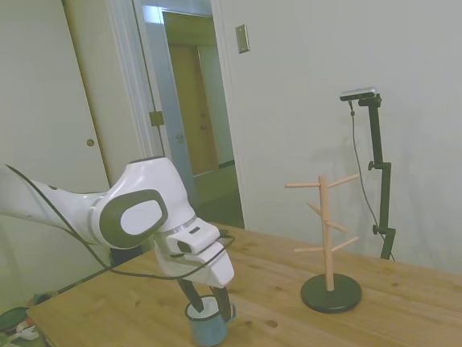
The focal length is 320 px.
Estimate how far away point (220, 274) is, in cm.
55.9
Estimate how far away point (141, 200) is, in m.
0.504
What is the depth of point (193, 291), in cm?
68.0
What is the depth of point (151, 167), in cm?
54.2
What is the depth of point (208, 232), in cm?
56.9
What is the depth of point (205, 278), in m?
0.586
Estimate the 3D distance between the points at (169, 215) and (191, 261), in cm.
10.4
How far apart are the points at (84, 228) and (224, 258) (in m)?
0.239
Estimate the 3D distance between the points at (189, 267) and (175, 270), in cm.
5.8
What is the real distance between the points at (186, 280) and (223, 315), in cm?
11.0
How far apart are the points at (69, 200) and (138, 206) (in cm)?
14.3
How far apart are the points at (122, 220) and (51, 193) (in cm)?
14.4
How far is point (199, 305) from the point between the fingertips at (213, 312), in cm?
4.2
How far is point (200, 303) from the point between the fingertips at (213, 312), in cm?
4.2
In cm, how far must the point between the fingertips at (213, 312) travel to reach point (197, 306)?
4.3
